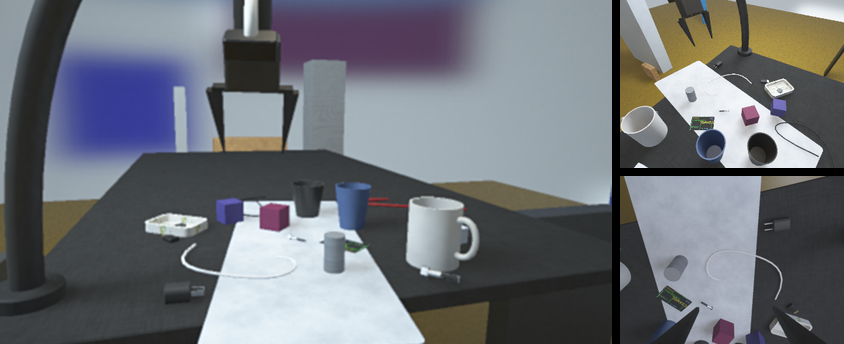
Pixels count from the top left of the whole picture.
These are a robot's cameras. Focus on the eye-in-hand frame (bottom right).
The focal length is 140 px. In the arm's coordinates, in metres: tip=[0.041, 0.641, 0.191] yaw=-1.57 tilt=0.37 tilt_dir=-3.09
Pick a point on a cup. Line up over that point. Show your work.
Cup: at (661, 330)
Going straight down, the gripper lands at: (732, 244)
Offset right in the image ≈ -0.206 m
Offset up in the image ≈ -0.240 m
Image right, in the arm's axes = (cos(yaw), sin(yaw)) = (cos(-1.57), sin(-1.57)) = (0.001, -1.000)
Image up, in the arm's axes = (-sin(yaw), cos(yaw)) = (1.000, 0.001)
Move = offset right × image right + offset up × image up = -0.206 × (0.001, -1.000) + (-0.240) × (1.000, 0.001) = (-0.240, 0.206) m
Target = tip + move = (0.041, 0.641) + (-0.240, 0.206) = (-0.199, 0.847) m
Length of the move = √((-0.240)² + 0.206²) = 0.316 m
Lined up to begin with (within 0.02 m)? 0.316 ≥ 0.02, so no
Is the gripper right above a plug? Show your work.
Plug: at (779, 224)
Going straight down, the gripper lands at: (732, 244)
Offset right in the image ≈ 0.098 m
Offset up in the image ≈ 0.050 m
Image right, in the arm's axes = (cos(yaw), sin(yaw)) = (cos(-1.57), sin(-1.57)) = (0.001, -1.000)
Image up, in the arm's axes = (-sin(yaw), cos(yaw)) = (1.000, 0.001)
Move = offset right × image right + offset up × image up = 0.098 × (0.001, -1.000) + 0.050 × (1.000, 0.001) = (0.050, -0.098) m
Target = tip + move = (0.041, 0.641) + (0.050, -0.098) = (0.091, 0.543) m
Length of the move = √(0.050² + (-0.098)²) = 0.110 m
Lined up (within 0.02 m)? 0.110 ≥ 0.02, so no
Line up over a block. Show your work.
Block: at (723, 332)
Going straight down, the gripper lands at: (732, 244)
Offset right in the image ≈ -0.031 m
Offset up in the image ≈ -0.249 m
Image right, in the arm's axes = (cos(yaw), sin(yaw)) = (cos(-1.57), sin(-1.57)) = (0.001, -1.000)
Image up, in the arm's axes = (-sin(yaw), cos(yaw)) = (1.000, 0.001)
Move = offset right × image right + offset up × image up = -0.031 × (0.001, -1.000) + (-0.249) × (1.000, 0.001) = (-0.249, 0.031) m
Target = tip + move = (0.041, 0.641) + (-0.249, 0.031) = (-0.208, 0.672) m
Length of the move = √((-0.249)² + 0.031²) = 0.251 m
Lined up to begin with (within 0.02 m)? 0.251 ≥ 0.02, so no
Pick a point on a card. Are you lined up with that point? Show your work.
Card: at (673, 298)
Going straight down, the gripper lands at: (732, 244)
Offset right in the image ≈ -0.169 m
Offset up in the image ≈ -0.159 m
Image right, in the arm's axes = (cos(yaw), sin(yaw)) = (cos(-1.57), sin(-1.57)) = (0.001, -1.000)
Image up, in the arm's axes = (-sin(yaw), cos(yaw)) = (1.000, 0.001)
Move = offset right × image right + offset up × image up = -0.169 × (0.001, -1.000) + (-0.159) × (1.000, 0.001) = (-0.159, 0.169) m
Target = tip + move = (0.041, 0.641) + (-0.159, 0.169) = (-0.118, 0.810) m
Length of the move = √((-0.159)² + 0.169²) = 0.232 m
Lined up (within 0.02 m)? 0.232 ≥ 0.02, so no
